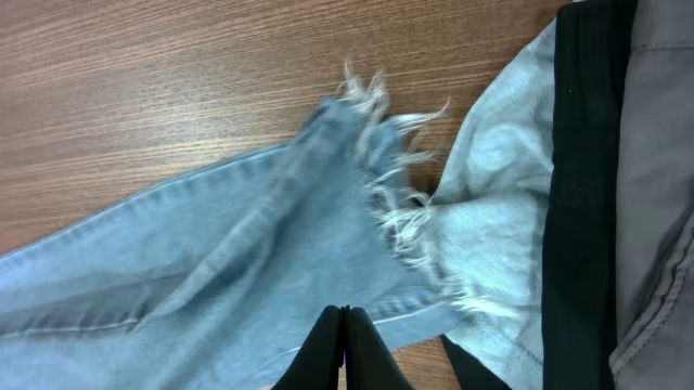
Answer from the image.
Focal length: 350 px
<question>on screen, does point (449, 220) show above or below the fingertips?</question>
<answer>Above</answer>
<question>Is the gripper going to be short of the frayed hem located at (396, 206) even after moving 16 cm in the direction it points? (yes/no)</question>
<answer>No</answer>
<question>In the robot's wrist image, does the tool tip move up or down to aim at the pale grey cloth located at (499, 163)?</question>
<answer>up</answer>
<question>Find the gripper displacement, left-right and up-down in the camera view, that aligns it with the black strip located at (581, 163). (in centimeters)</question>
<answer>right by 10.1, then up by 2.1</answer>
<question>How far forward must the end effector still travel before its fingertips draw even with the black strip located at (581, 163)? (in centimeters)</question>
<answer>7.0</answer>
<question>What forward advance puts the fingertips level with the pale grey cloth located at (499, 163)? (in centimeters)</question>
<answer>8.9</answer>
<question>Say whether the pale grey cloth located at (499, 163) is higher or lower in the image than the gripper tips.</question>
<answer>Higher</answer>
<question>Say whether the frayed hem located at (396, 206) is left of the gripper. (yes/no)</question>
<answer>No</answer>
